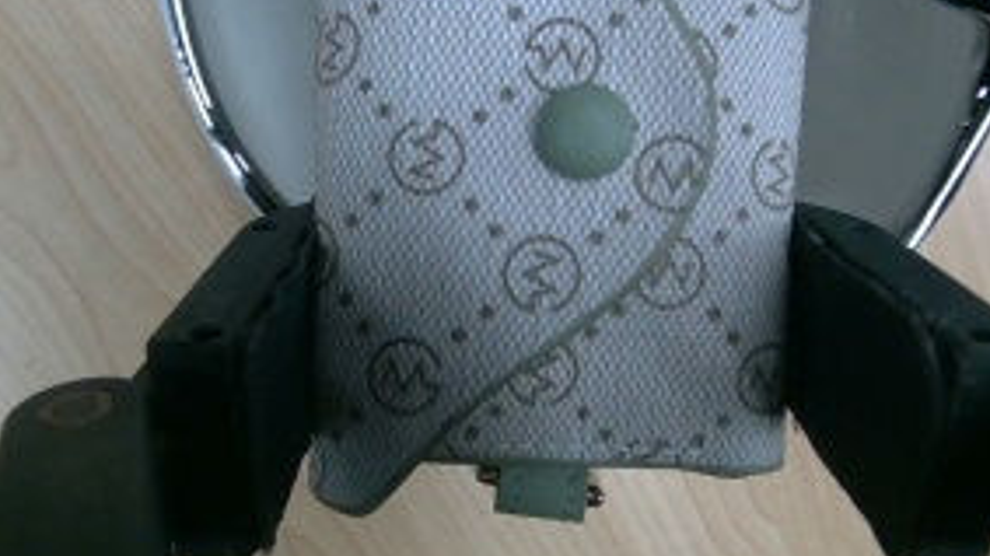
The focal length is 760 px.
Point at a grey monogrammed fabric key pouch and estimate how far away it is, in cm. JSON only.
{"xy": [557, 103], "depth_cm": 8.3}
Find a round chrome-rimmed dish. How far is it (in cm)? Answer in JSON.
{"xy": [201, 50], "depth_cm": 11.5}
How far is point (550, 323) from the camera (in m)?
0.09
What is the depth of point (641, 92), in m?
0.08
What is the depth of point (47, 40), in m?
0.17
